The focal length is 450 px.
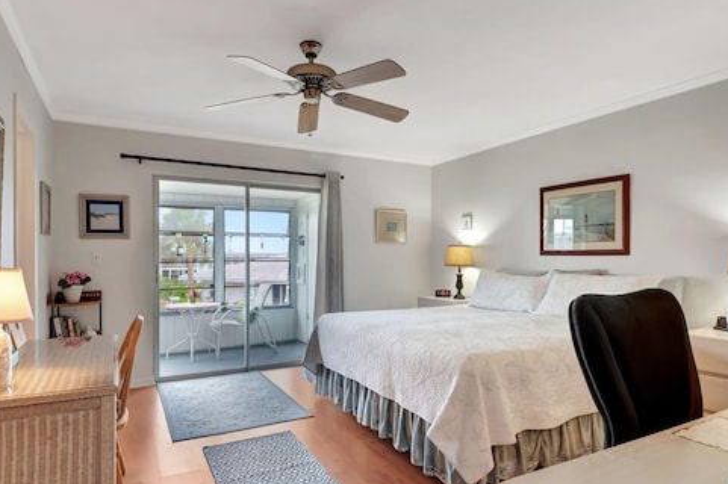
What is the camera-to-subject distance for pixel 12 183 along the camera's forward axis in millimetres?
2353

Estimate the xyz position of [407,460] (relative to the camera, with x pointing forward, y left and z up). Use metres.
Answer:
(2.74, -0.27, -1.35)

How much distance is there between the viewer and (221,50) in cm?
278

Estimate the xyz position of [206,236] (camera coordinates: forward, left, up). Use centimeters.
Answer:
(467, 168, 5)

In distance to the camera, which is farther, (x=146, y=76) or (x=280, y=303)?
(x=280, y=303)

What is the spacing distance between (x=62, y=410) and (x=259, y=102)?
2832 mm

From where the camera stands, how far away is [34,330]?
2.89 metres

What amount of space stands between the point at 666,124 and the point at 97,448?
421 cm

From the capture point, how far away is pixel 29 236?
290cm

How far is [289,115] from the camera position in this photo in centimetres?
405

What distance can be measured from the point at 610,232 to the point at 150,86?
3.95m

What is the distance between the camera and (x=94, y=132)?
13.4 ft

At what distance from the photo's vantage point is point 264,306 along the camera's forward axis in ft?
16.5

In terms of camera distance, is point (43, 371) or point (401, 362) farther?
point (401, 362)

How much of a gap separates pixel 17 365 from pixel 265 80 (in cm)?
232

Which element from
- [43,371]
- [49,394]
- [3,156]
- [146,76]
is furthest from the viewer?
[146,76]

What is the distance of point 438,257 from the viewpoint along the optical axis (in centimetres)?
591

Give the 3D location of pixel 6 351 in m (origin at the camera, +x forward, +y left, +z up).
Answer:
(1.46, 1.22, -0.37)

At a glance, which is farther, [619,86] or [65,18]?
[619,86]

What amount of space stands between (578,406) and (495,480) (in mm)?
647

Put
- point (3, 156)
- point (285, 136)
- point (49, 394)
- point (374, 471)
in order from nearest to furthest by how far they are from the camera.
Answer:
point (49, 394) → point (3, 156) → point (374, 471) → point (285, 136)

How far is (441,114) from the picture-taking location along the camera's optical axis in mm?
4076

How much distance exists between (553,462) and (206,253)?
365 centimetres
